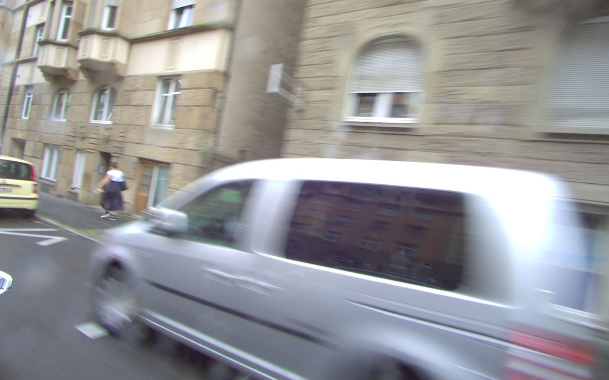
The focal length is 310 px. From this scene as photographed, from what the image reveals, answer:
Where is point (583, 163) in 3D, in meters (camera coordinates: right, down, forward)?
(4.33, -0.53, 4.89)

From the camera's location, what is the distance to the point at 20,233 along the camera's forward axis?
6654 mm

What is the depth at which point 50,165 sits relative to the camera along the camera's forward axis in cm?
1544

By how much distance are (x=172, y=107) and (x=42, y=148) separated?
9.11 m

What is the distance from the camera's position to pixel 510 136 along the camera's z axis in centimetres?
541

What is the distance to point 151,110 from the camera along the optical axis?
1087cm

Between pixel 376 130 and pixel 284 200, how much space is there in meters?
4.89

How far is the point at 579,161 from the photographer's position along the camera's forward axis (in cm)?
490

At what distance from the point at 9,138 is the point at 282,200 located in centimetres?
2235

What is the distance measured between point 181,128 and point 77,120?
6999 mm

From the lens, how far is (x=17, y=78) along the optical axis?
58.1 ft

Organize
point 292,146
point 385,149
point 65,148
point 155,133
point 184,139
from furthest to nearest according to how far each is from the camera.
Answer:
point 65,148 > point 155,133 > point 184,139 > point 292,146 > point 385,149

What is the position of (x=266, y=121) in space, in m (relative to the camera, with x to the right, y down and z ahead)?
(-1.45, -2.73, 11.56)

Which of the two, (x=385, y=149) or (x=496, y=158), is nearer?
(x=496, y=158)

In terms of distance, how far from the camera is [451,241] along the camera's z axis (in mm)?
1732

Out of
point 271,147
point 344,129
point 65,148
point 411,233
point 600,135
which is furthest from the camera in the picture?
point 65,148

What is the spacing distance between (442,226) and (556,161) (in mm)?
4763

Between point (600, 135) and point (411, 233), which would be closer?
point (411, 233)

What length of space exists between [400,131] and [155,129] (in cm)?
847

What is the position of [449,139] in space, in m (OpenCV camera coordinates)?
(2.71, -1.07, 5.89)

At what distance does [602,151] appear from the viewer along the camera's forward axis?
475 centimetres

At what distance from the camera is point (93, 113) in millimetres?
13233

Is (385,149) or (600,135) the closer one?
(600,135)
